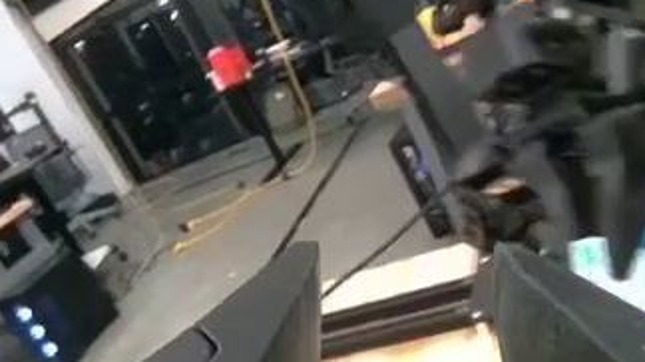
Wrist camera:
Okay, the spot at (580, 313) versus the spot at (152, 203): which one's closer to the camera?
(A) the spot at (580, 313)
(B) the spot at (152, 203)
A
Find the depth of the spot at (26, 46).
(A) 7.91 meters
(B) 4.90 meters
B
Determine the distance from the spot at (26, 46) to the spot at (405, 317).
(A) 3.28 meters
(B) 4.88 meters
B
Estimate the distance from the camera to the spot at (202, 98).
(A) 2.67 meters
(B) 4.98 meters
B
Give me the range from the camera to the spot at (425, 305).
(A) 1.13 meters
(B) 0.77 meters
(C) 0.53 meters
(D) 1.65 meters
B
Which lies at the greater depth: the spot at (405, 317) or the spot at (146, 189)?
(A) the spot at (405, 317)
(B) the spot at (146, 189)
B
